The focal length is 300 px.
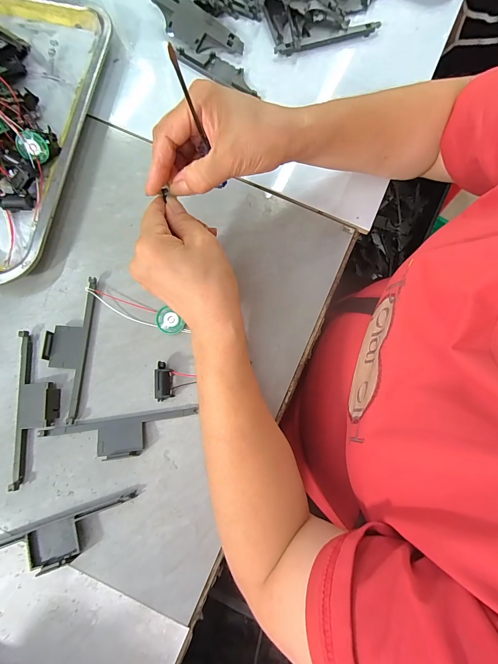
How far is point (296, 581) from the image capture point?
182 millimetres

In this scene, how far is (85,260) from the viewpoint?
0.315m

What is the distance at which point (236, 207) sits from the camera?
1.078 feet

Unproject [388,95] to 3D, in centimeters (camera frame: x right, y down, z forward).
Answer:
(12.6, -21.4, 27.4)

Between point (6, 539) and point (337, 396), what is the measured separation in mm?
317

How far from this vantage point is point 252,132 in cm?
22.2

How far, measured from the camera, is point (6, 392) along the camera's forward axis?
0.287 metres

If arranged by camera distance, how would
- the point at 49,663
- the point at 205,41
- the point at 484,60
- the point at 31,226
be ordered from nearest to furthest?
the point at 49,663 < the point at 31,226 < the point at 205,41 < the point at 484,60

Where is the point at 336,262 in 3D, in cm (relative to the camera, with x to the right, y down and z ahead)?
(9.3, -7.4, 32.3)

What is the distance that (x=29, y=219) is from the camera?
1.043 ft

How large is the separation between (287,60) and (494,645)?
516 mm

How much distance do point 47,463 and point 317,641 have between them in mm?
252

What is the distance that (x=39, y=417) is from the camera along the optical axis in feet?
0.902

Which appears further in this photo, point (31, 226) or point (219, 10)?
point (219, 10)

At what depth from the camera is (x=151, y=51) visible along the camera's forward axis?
37.0 centimetres

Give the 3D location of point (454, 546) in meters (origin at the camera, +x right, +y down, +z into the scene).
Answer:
(0.092, 0.096, 0.135)

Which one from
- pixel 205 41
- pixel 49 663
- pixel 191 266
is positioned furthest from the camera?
pixel 205 41

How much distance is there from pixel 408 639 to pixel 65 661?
0.915 feet

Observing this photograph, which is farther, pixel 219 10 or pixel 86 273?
pixel 219 10

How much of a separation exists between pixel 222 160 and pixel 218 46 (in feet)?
0.837

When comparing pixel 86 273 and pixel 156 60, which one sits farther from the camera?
pixel 156 60

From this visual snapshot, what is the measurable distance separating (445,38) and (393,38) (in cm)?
6.8

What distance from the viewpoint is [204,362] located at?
229 mm
